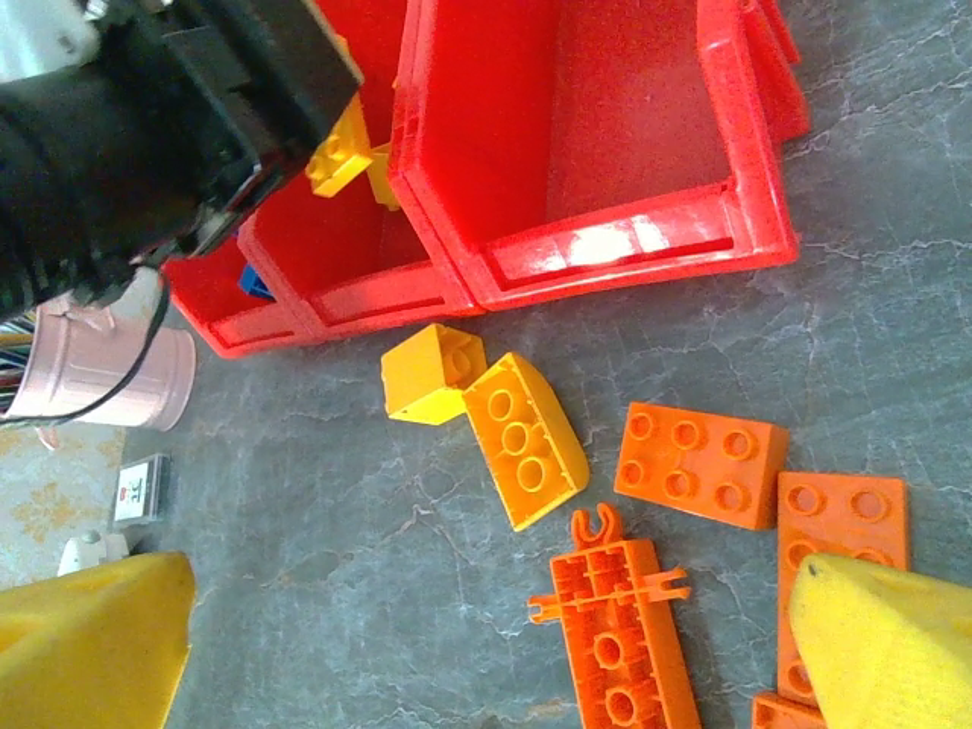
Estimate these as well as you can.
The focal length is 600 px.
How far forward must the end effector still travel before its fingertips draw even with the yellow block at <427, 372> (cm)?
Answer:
16 centimeters
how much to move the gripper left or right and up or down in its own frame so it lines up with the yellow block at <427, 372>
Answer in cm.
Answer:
Left 3 centimeters / down 5 centimeters
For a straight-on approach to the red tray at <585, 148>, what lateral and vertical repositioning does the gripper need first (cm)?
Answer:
Right 4 centimeters / up 4 centimeters
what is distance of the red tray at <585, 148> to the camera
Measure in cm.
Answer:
27 centimeters
